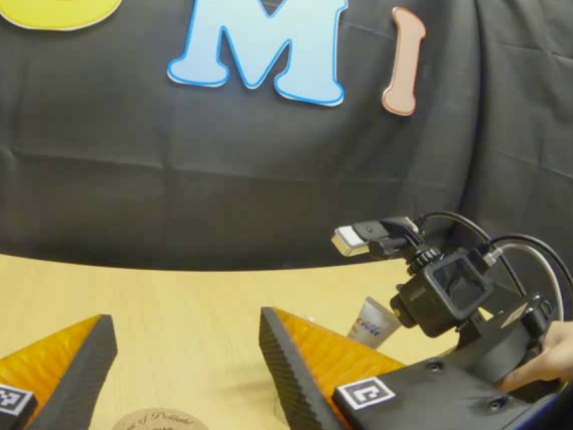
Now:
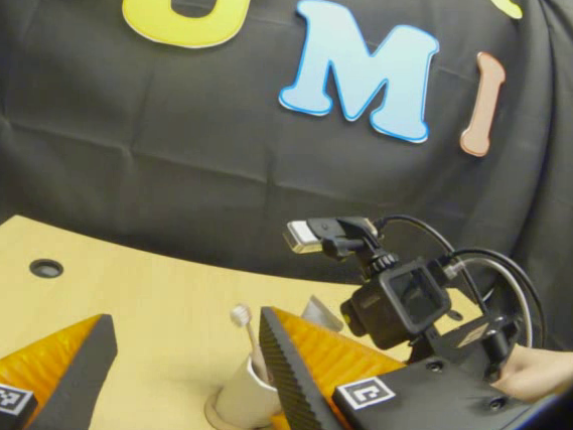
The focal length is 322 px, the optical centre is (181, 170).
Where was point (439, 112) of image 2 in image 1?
[354, 70]
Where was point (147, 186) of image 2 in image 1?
[34, 187]
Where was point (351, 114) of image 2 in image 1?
[252, 81]
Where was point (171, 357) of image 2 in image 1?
hidden
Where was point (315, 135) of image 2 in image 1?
[214, 109]
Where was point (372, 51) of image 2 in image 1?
[270, 12]
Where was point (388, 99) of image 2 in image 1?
[292, 61]
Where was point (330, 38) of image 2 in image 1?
[222, 3]
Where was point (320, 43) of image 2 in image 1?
[210, 9]
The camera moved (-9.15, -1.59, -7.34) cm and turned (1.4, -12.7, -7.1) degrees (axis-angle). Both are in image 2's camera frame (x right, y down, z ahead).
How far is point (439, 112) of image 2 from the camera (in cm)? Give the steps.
In image 1: (354, 70)
Lens distortion: too large to triangulate
Depth: about 66.6 cm
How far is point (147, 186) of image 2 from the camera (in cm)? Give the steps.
In image 1: (34, 187)
Lens distortion: too large to triangulate
Depth: about 78.1 cm
